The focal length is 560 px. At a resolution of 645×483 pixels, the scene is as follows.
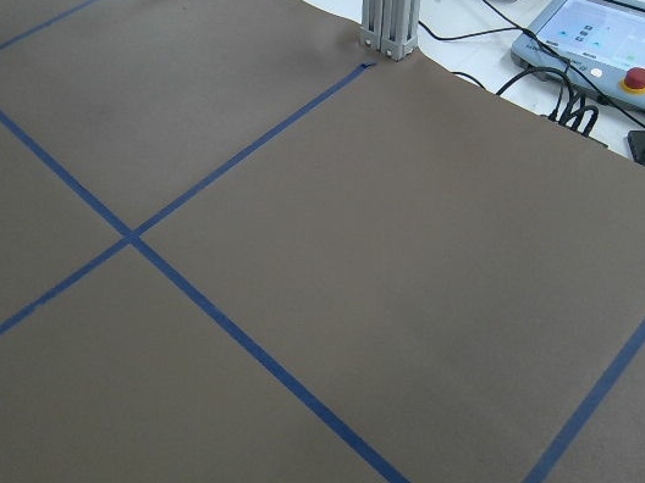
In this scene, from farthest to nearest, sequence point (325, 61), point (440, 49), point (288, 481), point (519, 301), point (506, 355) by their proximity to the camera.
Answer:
point (440, 49), point (325, 61), point (519, 301), point (506, 355), point (288, 481)

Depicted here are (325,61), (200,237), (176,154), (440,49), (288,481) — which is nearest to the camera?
(288,481)

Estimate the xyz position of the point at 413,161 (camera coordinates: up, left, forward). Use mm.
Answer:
(82, -93, 585)

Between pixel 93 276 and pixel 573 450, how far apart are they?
16.55 inches

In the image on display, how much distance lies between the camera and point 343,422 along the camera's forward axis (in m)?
0.422

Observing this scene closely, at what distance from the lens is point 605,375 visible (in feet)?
1.441

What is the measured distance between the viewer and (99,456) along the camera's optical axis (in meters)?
0.411

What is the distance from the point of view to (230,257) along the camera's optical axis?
0.519 m

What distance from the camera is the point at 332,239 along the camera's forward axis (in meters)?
0.528

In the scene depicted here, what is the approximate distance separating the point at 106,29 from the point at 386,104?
1.306ft

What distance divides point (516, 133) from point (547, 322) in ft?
0.744

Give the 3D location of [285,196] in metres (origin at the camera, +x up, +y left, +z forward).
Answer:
(0.044, 0.037, 0.562)

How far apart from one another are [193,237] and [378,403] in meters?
0.233

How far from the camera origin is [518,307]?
0.477 meters

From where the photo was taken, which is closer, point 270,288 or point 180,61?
point 270,288

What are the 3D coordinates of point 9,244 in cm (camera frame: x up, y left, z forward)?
(-0.3, 30.2, 53.6)

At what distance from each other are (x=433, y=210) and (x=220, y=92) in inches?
11.59

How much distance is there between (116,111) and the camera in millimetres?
651

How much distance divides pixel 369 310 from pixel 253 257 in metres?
0.119

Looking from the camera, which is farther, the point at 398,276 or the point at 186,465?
the point at 398,276

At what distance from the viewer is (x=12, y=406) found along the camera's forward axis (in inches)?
17.17

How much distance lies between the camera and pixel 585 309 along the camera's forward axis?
1.558ft

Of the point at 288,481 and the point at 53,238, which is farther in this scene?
the point at 53,238
